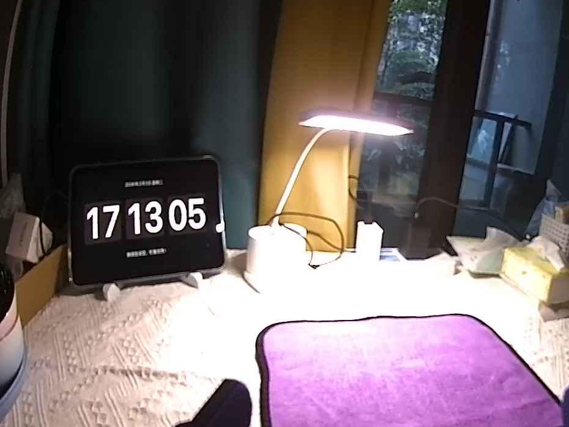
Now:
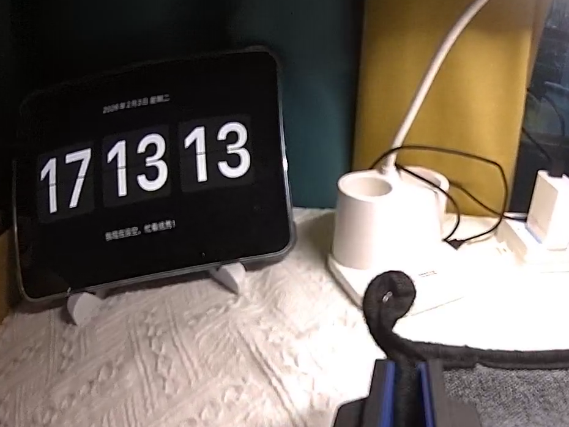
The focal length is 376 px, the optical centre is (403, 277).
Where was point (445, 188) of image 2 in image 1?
[304, 236]
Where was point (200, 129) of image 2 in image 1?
[179, 201]
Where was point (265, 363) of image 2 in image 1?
[214, 311]
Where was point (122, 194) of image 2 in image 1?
[137, 233]
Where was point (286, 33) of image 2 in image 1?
[223, 148]
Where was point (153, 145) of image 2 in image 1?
[154, 208]
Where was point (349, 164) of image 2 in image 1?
[256, 220]
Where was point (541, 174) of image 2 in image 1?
[360, 224]
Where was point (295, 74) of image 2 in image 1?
[227, 172]
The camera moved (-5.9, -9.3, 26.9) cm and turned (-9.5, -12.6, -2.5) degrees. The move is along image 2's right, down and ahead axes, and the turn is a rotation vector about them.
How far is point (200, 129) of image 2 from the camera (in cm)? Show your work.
Same point in image 1: (179, 201)
Lens distortion: too large to triangulate
Estimated depth ≈ 25.1 cm
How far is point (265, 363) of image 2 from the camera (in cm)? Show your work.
Same point in image 1: (214, 311)
Lens distortion: too large to triangulate
Estimated depth ≈ 21.3 cm
